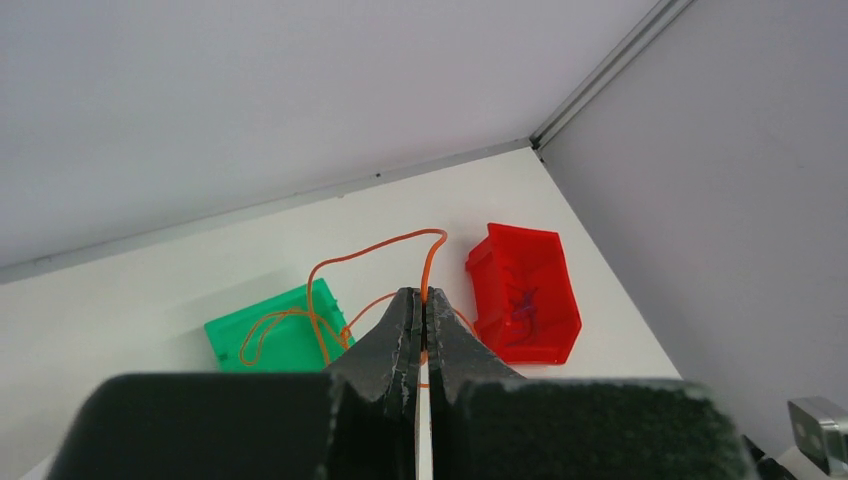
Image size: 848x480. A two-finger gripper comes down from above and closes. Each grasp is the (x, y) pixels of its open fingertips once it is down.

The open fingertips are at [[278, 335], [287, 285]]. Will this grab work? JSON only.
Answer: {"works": true}

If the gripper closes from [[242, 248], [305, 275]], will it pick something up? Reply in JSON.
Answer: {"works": false, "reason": "misses"}

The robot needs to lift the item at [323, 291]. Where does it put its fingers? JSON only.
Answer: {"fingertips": [[261, 292], [284, 336]]}

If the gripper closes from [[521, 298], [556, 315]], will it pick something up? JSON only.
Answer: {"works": false, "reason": "too_narrow"}

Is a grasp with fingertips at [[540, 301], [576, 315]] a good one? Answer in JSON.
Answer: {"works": true}

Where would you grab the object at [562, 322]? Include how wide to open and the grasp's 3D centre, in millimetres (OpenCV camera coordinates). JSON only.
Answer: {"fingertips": [[521, 338], [522, 377]], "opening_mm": 52, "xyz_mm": [129, 139, 577]}

